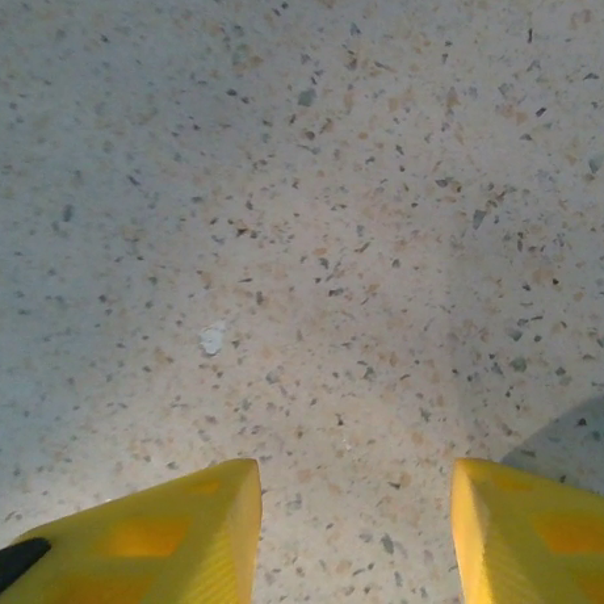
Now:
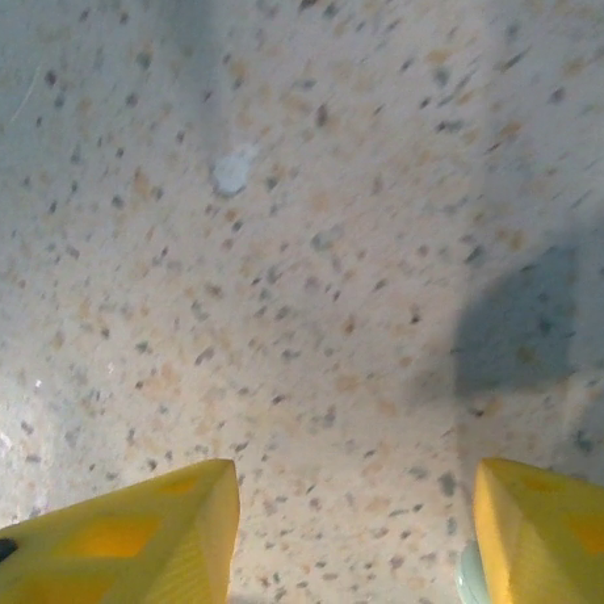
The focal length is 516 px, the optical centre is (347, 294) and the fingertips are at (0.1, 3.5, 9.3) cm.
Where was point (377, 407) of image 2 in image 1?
[327, 489]
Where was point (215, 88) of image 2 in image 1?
[196, 290]
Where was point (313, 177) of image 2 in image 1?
[259, 337]
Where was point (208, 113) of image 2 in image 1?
[193, 306]
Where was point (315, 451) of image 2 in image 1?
[293, 528]
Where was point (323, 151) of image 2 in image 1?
[263, 319]
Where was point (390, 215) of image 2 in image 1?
[311, 354]
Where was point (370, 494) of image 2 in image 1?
[336, 558]
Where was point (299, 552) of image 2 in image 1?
out of view
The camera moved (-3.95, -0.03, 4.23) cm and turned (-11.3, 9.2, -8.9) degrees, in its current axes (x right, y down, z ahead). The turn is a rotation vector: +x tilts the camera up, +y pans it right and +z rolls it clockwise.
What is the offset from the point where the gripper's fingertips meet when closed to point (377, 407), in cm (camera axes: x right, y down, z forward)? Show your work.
In image 1: (327, 489)
Lens distortion: small
Corrected for the turn = (327, 489) rotated by (11.3, -9.2, 8.9) degrees = (224, 371)
Disparity in x = 224 − 377 = -153 px
Pixels from centre = 224 − 347 = -123 px
Depth = (focal length × move right − pixels from centre × move ahead) / disparity = (516 × (-3.95) − (-123) × 4.23) / (-153) = (-2038.2 − (-520.29)) / (-153) = -1517.91 / (-153) = 9.9 cm
Right of the camera = (x − centre x) × depth / focal length = (377 − 347) × 9.9 / 516 = 0.6 cm
Down from the camera = (y − centre y) × depth / focal length = (407 − 294) × 9.9 / 516 = 2.2 cm
Offset = (right, down, depth) − fingertips = (0.6, 2.2, 9.9) − (0.1, 3.5, 9.3) = (0.5, -1.3, 0.6) cm
Between the fingers? maybe
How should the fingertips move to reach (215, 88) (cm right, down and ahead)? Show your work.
In image 1: (196, 290)
Lens distortion: small
Corrected for the turn = (196, 290) rotated by (11.3, -9.2, 8.9) degrees = (106, 151)
Disparity in x = 106 − 215 = -109 px
Pixels from centre = 106 − 347 = -241 px
Depth = (focal length × move right − pixels from centre × move ahead) / disparity = (516 × (-3.95) − (-241) × 4.23) / (-109) = (-2038.2 − (-1019.43)) / (-109) = -1018.77 / (-109) = 9.3 cm
Right of the camera = (x − centre x) × depth / focal length = (215 − 347) × 9.3 / 516 = -2.4 cm
Down from the camera = (y − centre y) × depth / focal length = (88 − 294) × 9.3 / 516 = -3.7 cm
Offset = (right, down, depth) − fingertips = (-2.4, -3.7, 9.3) − (0.1, 3.5, 9.3) = (-2.5, -7.2, 0.0) cm
Between the fingers? no
